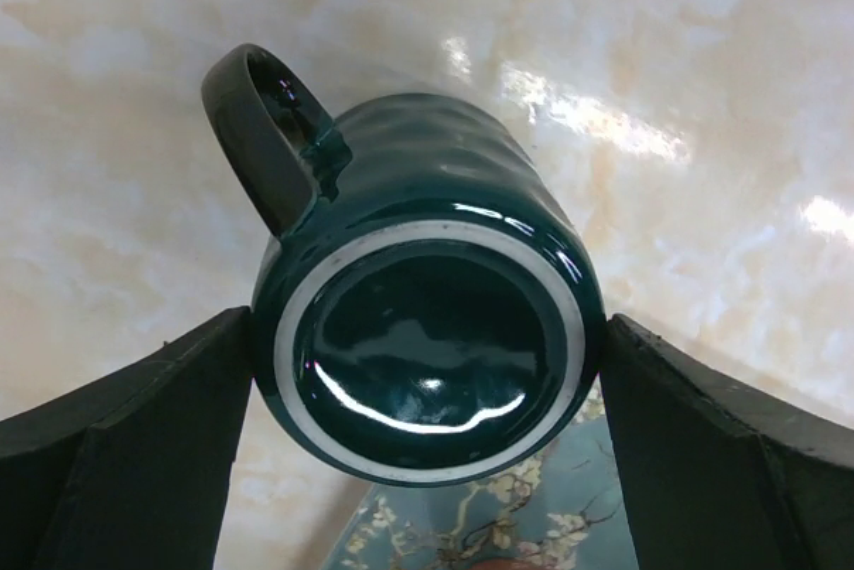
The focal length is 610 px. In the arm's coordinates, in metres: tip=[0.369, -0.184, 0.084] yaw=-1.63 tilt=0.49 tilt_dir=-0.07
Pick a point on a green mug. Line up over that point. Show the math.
Green mug: at (427, 311)
Going straight down, the gripper lands at: (422, 331)
Gap right in the picture ≈ 0.000 m
Gap up in the picture ≈ 0.014 m
Picture right, in the arm's axes = (cos(yaw), sin(yaw)) = (cos(-1.63), sin(-1.63)) = (-0.059, -0.998)
Picture up, in the arm's axes = (-sin(yaw), cos(yaw)) = (0.998, -0.059)
Move = gap right × picture right + gap up × picture up = 0.000 × (-0.059, -0.998) + 0.014 × (0.998, -0.059) = (0.014, -0.001) m
New position = tip + move = (0.369, -0.184) + (0.014, -0.001) = (0.383, -0.185) m
Length of the move = √(0.014² + (-0.001)²) = 0.014 m
Lined up before the move (within 0.02 m)? 0.014 < 0.02, so yes
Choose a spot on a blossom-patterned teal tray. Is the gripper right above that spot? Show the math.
Blossom-patterned teal tray: at (539, 514)
Going straight down, the gripper lands at: (422, 331)
Gap right in the picture ≈ 0.051 m
Gap up in the picture ≈ -0.129 m
Picture right, in the arm's axes = (cos(yaw), sin(yaw)) = (cos(-1.63), sin(-1.63)) = (-0.059, -0.998)
Picture up, in the arm's axes = (-sin(yaw), cos(yaw)) = (0.998, -0.059)
Move = gap right × picture right + gap up × picture up = 0.051 × (-0.059, -0.998) + (-0.129) × (0.998, -0.059) = (-0.132, -0.043) m
New position = tip + move = (0.369, -0.184) + (-0.132, -0.043) = (0.237, -0.227) m
Length of the move = √((-0.132)² + (-0.043)²) = 0.139 m
Lined up (within 0.02 m)? 0.139 ≥ 0.02, so no
